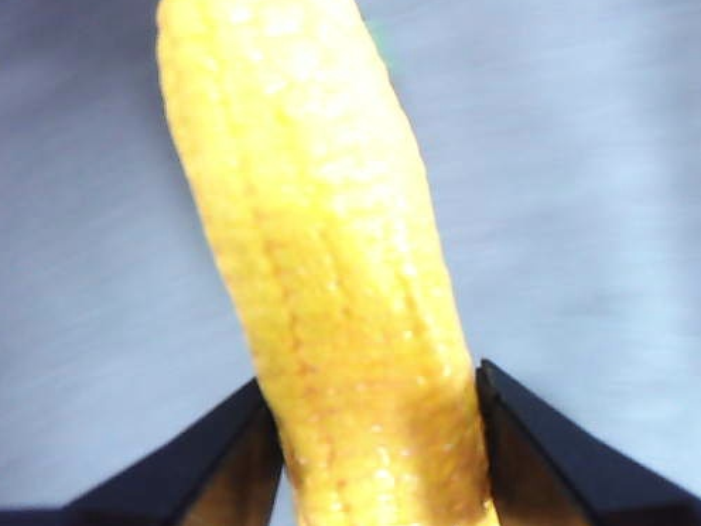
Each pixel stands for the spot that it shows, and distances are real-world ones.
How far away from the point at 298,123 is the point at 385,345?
35mm

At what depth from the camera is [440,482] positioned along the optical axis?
8.4 centimetres

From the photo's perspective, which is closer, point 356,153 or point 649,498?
point 649,498

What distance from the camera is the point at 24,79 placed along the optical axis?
8.99 inches

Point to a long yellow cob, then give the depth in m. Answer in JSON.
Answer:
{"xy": [322, 267], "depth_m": 0.096}

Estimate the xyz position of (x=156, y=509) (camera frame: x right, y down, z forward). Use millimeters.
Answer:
(-22, 27, 73)

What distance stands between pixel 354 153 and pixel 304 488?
0.047 m

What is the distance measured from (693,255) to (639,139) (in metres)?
0.075

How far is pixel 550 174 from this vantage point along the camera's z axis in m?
0.313

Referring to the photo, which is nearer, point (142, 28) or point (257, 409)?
point (257, 409)

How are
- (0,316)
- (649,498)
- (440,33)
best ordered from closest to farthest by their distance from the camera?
(649,498)
(0,316)
(440,33)

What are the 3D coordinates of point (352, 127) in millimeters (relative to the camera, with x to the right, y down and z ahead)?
(0, -20, 95)

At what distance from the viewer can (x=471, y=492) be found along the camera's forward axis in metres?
0.081

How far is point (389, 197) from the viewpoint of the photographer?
9.7 centimetres

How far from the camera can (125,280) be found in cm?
24.5

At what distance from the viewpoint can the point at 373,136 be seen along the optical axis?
9.7 centimetres

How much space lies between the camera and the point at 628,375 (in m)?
0.338

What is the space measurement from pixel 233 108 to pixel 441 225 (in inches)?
8.18
